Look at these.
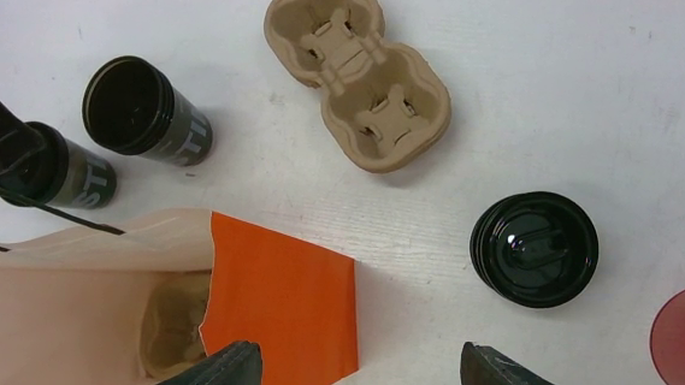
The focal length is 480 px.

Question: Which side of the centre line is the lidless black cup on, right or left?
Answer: left

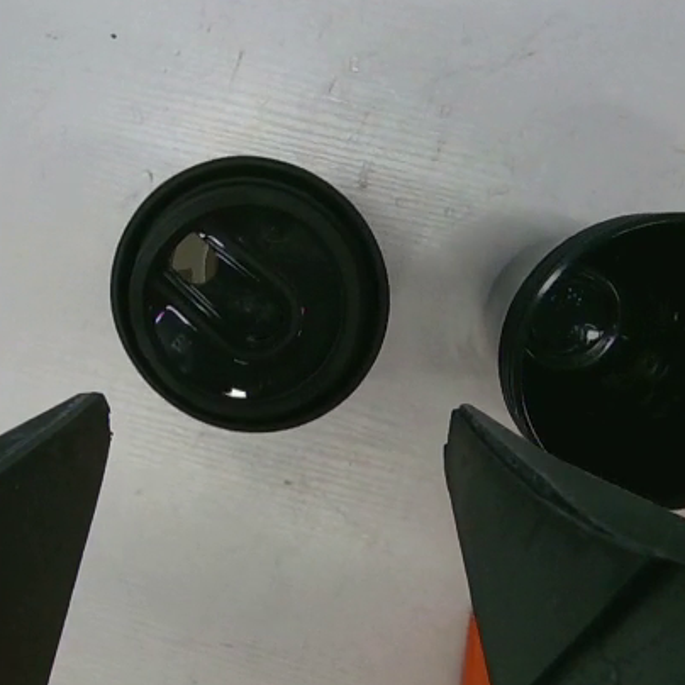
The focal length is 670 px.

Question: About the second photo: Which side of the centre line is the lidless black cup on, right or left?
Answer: right

